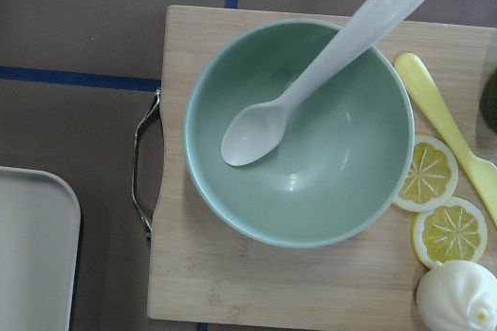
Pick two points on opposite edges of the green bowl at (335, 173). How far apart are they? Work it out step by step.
True size ≈ 13.4 cm
Edges: (201, 76), (395, 193)
Size in the image = √((395 − 201)² + (193 − 76)²) = 227 px
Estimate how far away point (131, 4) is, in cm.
34.2
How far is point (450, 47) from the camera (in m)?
0.333
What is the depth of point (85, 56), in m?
0.343
